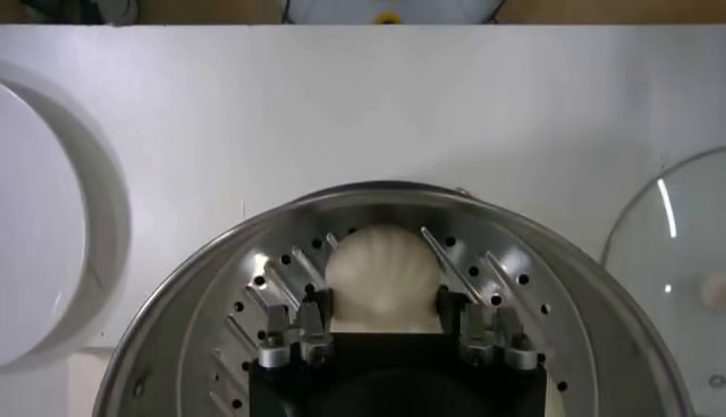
### Is it the spot at pixel (90,53) or the round cream-white dough bun at pixel (383,275) that's farther from the camera? Reply in plain English.
It's the spot at pixel (90,53).

### The spot at pixel (382,388) vs the spot at pixel (73,166): is the first one farther from the camera?
nope

### If you measured straight from the round cream-white dough bun at pixel (383,275) to the spot at pixel (543,48) with a ruler, what would you get? Reply in plain English.
About 30.1 cm.

### Please report the distance between the lens and the spot at pixel (676,207). Reply in plain English.
Approximately 37.8 cm.

### Quick one: depth of the spot at pixel (543,48)? Reply in plain English.
That's 37.0 cm.

